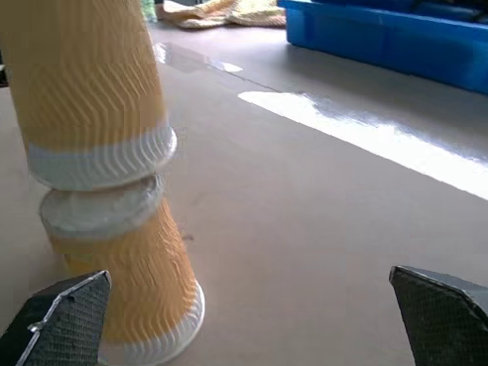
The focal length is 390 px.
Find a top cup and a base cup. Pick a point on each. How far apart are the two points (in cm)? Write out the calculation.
Top cup: at (84, 88), depth ≈ 13.1 cm
Base cup: at (137, 288), depth ≈ 16.9 cm
Offset across the image ≈ 7.3 cm
Depth offset = 16.9 − 13.1 = 3.8 cm
Distance = √(offset across the image² + depth offset²) = √(7.3² + 3.8²) = 8.2 cm
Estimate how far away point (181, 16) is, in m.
0.713
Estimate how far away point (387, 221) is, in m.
0.258
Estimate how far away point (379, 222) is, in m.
0.258
